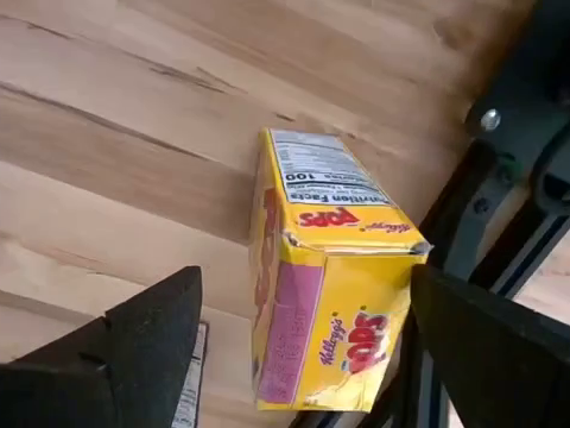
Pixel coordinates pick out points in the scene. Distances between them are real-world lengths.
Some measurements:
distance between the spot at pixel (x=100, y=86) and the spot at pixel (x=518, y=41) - 0.206m.
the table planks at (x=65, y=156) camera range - 0.207m.
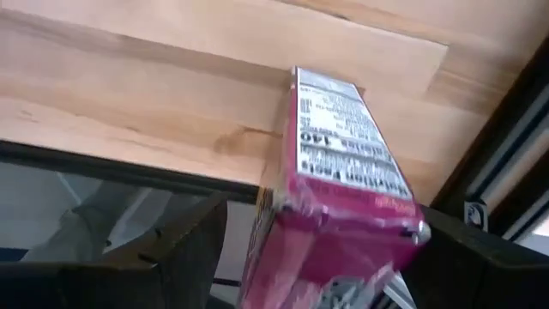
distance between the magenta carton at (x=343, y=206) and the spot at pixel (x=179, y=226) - 0.043m.
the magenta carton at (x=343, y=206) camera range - 0.066m.
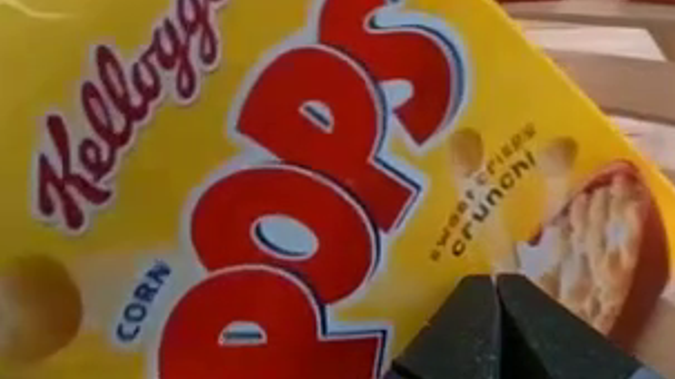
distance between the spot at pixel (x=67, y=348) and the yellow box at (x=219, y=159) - 0.026m.
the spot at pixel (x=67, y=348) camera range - 0.082m.
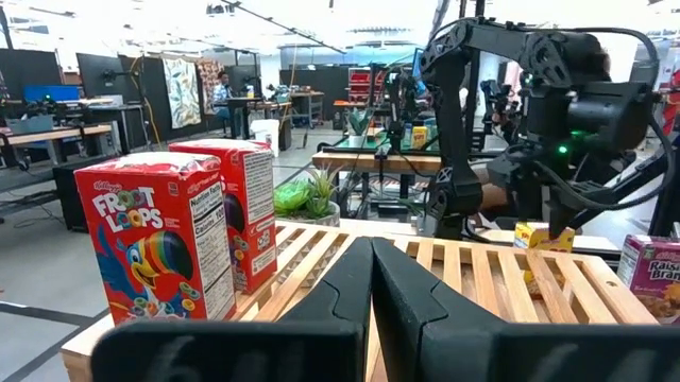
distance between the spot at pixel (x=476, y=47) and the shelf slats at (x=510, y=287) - 0.415m.
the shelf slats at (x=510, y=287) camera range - 0.310m.
